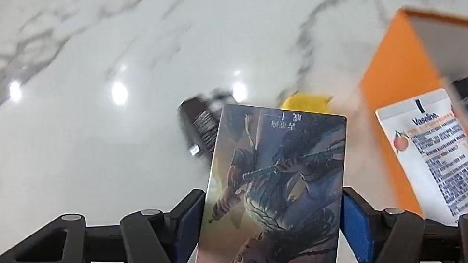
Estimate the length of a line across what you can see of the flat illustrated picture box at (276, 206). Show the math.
True size ≈ 5.2 cm
Opposite edges: (206, 198), (340, 215)
Size in pixels = sqrt((340 - 206)^2 + (215 - 198)^2) = 135 px
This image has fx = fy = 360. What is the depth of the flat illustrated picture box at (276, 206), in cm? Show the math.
Depth = focal length * true size / size in pixels = 360 * 5.2 / 135 = 13.9 cm
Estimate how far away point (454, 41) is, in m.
0.374
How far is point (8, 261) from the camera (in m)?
0.061
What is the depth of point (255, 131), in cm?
14.6
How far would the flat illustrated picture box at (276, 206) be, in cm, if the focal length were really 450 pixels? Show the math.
Depth = focal length * true size / size in pixels = 450 * 5.2 / 135 = 17.3 cm
